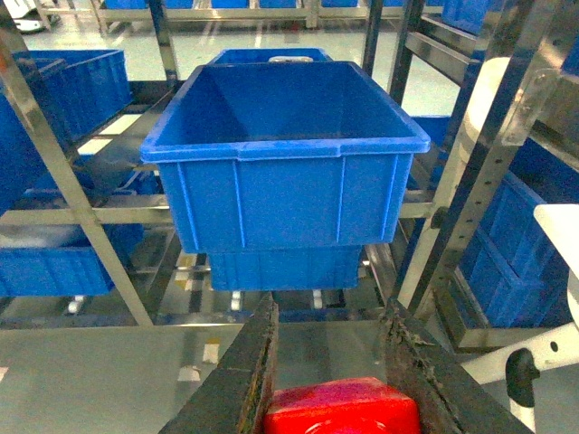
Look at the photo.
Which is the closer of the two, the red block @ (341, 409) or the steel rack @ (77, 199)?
the red block
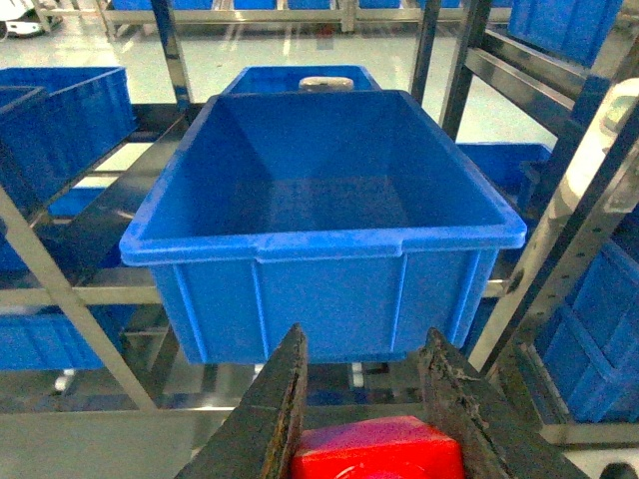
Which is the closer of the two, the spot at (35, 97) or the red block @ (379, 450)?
the red block @ (379, 450)
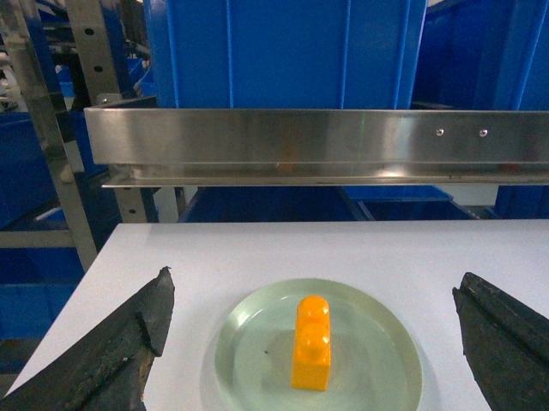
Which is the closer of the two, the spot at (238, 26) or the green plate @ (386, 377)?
the green plate @ (386, 377)
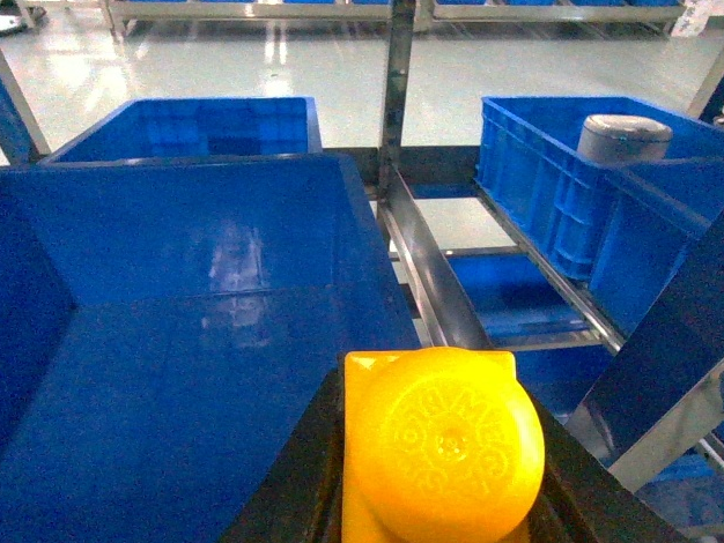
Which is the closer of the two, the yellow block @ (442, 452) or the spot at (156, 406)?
the yellow block @ (442, 452)
